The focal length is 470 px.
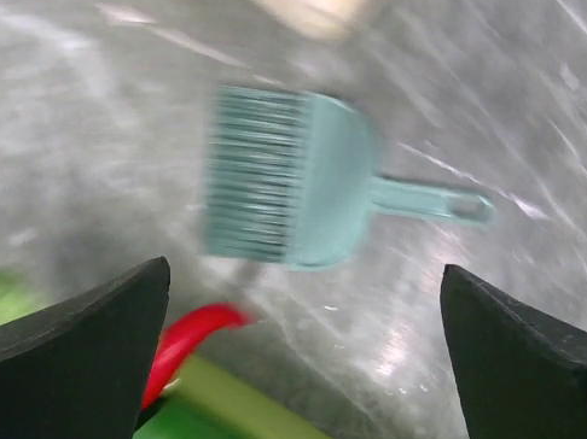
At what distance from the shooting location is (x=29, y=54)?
1.101ft

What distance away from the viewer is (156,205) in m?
0.342

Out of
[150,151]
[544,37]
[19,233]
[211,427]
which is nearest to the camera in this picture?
[211,427]

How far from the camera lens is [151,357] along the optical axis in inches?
5.24

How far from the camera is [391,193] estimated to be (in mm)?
318

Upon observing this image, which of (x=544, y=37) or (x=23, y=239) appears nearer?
(x=544, y=37)

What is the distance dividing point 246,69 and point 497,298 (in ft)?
0.831

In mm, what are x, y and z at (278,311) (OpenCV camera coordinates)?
(-11, 67, 343)

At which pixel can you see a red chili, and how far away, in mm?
[192, 341], 242 mm

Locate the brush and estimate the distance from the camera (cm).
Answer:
(289,179), 32.6 cm

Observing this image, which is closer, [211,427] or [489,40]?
[211,427]

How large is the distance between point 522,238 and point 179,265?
0.791ft

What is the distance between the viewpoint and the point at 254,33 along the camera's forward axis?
1.026 feet

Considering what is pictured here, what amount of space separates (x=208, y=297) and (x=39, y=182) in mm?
147

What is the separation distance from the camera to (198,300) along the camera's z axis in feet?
1.147

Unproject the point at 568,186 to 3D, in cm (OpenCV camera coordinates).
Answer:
(18.3, -2.2, 30.2)

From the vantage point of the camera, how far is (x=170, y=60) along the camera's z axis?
32.3 cm

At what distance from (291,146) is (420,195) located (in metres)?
0.094

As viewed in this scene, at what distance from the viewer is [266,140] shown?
32.3cm
